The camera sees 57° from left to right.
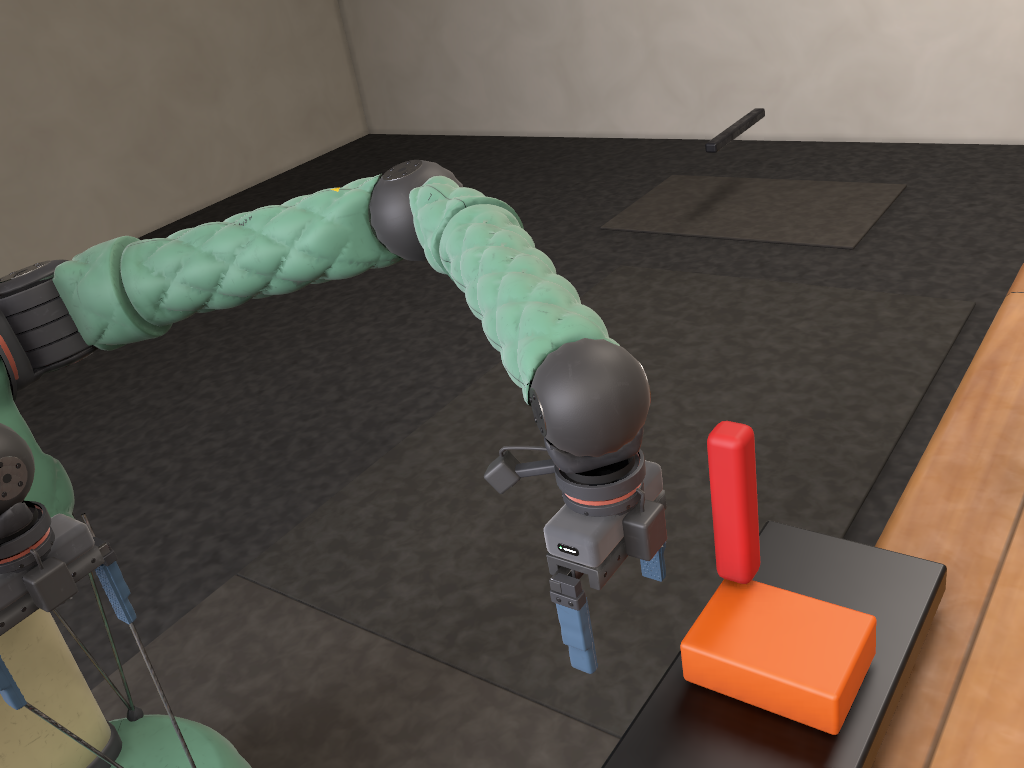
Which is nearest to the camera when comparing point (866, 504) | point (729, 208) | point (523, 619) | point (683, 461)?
point (523, 619)

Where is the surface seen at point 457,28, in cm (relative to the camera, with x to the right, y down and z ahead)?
(-32.5, -212.2, 568.5)

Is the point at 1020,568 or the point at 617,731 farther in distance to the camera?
the point at 617,731

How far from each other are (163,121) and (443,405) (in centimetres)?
318.3

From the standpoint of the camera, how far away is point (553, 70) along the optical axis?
5.445m

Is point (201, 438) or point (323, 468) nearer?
point (323, 468)

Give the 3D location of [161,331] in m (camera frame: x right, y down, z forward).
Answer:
(-0.459, -0.069, 1.246)

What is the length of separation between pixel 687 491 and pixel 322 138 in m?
4.543

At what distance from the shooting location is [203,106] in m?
5.444

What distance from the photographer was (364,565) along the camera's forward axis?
236.4cm

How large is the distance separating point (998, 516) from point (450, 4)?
17.533 ft

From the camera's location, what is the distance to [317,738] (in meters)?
1.904

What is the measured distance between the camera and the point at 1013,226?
3.510 m

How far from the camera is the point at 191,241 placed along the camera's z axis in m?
1.166

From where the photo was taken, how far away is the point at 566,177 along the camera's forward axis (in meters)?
4.926

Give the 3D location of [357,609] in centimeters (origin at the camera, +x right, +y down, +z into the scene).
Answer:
(-36.1, 52.7, 222.5)

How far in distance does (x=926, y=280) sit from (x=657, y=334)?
0.945 metres

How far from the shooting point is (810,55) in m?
4.584

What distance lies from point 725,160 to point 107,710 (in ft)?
12.377

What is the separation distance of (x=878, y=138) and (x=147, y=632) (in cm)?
392.8

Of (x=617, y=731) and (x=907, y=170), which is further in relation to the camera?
(x=907, y=170)

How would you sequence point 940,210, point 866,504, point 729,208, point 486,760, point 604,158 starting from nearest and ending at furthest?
1. point 486,760
2. point 866,504
3. point 940,210
4. point 729,208
5. point 604,158

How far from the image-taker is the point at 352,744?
187.6 cm
